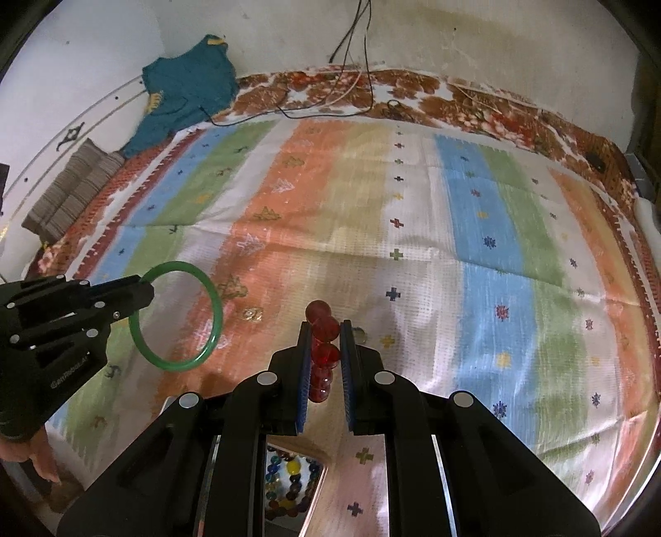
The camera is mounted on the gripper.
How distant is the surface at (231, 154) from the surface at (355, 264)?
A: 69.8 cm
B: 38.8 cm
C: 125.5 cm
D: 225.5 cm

B

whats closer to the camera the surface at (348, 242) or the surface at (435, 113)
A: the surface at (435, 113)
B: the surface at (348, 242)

B

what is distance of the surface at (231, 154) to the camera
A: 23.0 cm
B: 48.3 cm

B

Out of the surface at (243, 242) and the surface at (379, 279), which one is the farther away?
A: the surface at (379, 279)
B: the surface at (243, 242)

B

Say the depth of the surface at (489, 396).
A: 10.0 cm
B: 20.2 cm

B

